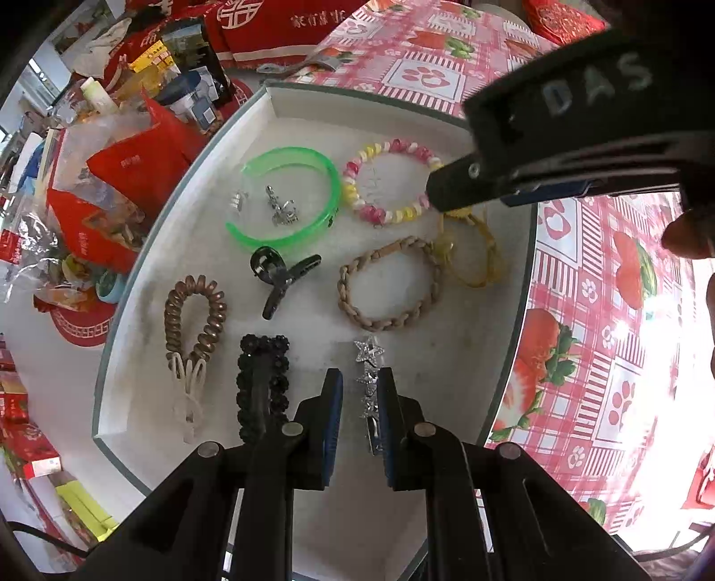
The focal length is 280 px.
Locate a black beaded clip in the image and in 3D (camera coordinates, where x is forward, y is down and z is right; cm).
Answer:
(264,384), at (13.3, 4.1, -5.0)

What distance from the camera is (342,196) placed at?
160 millimetres

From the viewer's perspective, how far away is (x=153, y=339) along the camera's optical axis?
5.79 inches

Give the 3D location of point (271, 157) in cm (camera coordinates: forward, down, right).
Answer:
(16.0, -10.0, -6.0)

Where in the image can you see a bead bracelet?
(389, 188)

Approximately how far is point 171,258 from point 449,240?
18.1cm

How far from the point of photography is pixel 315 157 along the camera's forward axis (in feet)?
0.52

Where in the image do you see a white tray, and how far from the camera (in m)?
(447,366), 0.143 m

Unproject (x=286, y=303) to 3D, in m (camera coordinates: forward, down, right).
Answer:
(0.150, -0.001, -0.041)

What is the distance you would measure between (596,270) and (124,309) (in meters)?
0.34

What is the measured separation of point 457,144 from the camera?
0.532 ft

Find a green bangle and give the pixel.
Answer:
[334, 187]

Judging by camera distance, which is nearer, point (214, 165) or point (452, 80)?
point (214, 165)

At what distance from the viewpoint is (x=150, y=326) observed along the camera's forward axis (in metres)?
0.15

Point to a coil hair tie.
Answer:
[194,313]

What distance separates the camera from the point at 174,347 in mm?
138

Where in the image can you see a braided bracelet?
[389, 286]

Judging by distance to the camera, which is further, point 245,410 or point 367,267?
point 367,267

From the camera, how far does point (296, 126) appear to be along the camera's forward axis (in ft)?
0.59

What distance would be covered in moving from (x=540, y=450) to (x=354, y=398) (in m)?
0.14

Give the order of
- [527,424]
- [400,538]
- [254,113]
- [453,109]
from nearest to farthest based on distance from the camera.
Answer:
1. [400,538]
2. [527,424]
3. [254,113]
4. [453,109]

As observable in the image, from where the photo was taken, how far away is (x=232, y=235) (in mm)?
160

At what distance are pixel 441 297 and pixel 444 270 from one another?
1.6 cm
